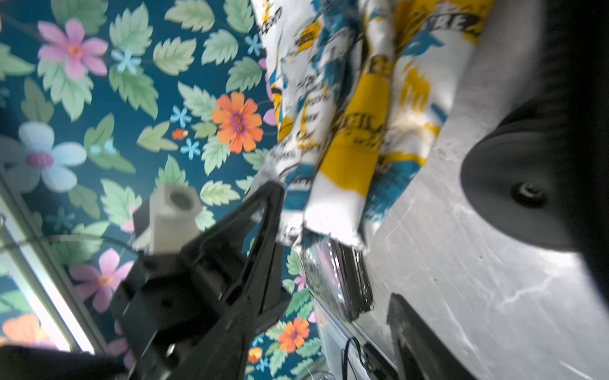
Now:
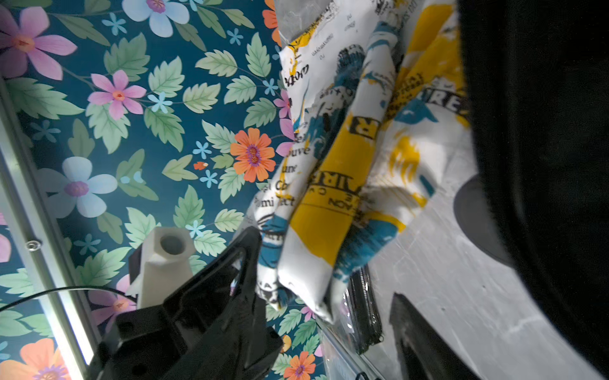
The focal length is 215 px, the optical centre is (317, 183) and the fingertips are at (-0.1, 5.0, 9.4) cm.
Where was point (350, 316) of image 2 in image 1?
[340, 287]
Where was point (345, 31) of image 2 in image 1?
out of view
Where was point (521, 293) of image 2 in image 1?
[521, 264]
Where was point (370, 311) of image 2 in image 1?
[361, 281]
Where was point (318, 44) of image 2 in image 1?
out of view
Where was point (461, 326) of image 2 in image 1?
[453, 297]
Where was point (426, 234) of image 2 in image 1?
[421, 203]
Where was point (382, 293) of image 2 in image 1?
[373, 263]
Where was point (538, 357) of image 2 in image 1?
[532, 327]
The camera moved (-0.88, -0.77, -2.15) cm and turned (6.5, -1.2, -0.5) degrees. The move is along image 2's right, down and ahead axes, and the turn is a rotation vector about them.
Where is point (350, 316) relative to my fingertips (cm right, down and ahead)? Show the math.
Same point in image 1: (340, 287)
Lens distortion: small
With the camera's turn undone = (340, 287) rotated by (-6.5, 1.2, 0.5) degrees = (345, 320)
Disparity in x = 345 - 350 = -5 px, too small to triangulate
Depth ≈ 30.2 cm
Right of the camera ≈ 4.6 cm
Down from the camera ≈ 17.6 cm
From the fingertips = (right, down, depth) - fingertips = (4.6, 17.6, 30.2) - (-0.1, 5.0, 9.4) = (4.7, 12.6, 20.8) cm
Between the fingers? no
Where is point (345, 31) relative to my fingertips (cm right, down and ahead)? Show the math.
Same point in image 1: out of view, so can't triangulate
Depth ≈ 21.5 cm
Right of the camera ≈ 2.8 cm
Down from the camera ≈ -14.4 cm
From the fingertips = (right, down, depth) - fingertips = (2.8, -14.4, 21.5) - (-0.1, 5.0, 9.4) = (2.9, -19.4, 12.1) cm
Between the fingers? no
